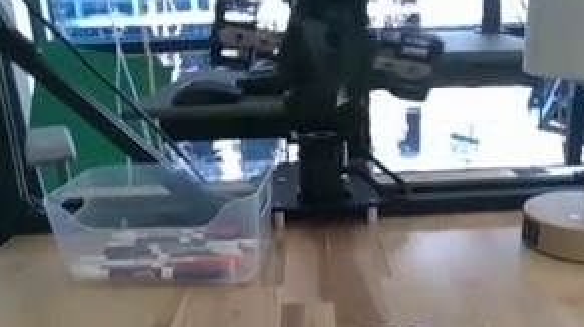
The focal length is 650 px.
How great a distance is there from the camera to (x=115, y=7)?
12.451 feet

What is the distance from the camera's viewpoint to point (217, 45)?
0.53 meters

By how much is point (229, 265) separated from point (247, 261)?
0.66 inches

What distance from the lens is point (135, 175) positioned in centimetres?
74.1

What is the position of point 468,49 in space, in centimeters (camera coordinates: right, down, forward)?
(31.4, -20.0, 115.6)

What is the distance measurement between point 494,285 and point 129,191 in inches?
16.23

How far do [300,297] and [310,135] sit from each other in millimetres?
242

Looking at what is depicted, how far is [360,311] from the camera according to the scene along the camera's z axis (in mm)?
522

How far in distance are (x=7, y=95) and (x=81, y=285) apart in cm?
25.2

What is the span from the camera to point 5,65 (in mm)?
737

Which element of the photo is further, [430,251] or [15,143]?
[15,143]

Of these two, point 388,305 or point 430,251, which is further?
point 430,251

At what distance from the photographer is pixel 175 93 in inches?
49.84

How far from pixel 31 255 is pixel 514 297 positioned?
491mm

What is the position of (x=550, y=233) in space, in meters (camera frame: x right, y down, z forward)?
(0.249, 0.067, 0.602)

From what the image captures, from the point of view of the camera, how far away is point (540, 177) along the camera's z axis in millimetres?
802

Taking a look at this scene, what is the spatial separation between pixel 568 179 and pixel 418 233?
241 mm

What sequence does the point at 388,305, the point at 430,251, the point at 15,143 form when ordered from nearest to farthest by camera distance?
the point at 388,305
the point at 430,251
the point at 15,143

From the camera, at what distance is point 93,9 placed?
3799 mm

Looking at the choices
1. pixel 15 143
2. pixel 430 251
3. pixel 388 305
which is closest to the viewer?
pixel 388 305

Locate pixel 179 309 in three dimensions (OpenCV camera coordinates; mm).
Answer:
(-94, 125, 550)

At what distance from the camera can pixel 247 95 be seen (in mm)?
1202

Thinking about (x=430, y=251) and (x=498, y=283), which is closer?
(x=498, y=283)
